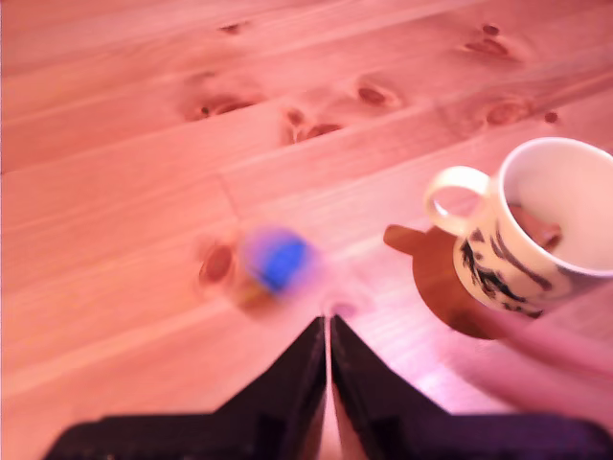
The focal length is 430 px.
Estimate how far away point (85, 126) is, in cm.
31.8
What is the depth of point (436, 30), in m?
0.399
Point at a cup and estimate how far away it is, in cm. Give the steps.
Location: (493, 264)
Edges: (509, 154), (560, 304)
Size in the image = √((560 − 509)² + (304 − 154)²) = 158 px
Physical size ≈ 8.7 cm
Depth = focal length × physical size / size in the image = 430 × 8.7 / 158 = 23.7 cm
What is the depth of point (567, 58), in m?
0.395
